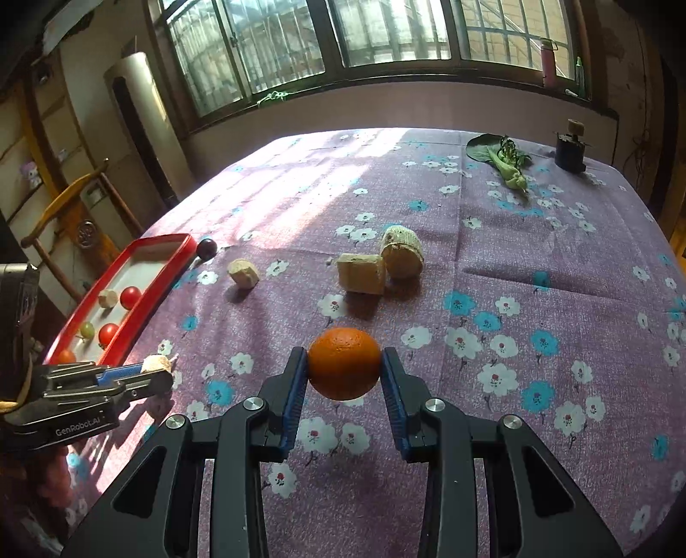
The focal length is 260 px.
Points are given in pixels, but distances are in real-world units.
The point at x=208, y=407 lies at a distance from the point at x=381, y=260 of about 0.170 m.
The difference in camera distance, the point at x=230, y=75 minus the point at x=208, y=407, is 1.048 m.
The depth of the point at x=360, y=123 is 1.095 m.
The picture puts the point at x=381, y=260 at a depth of 0.191 m.
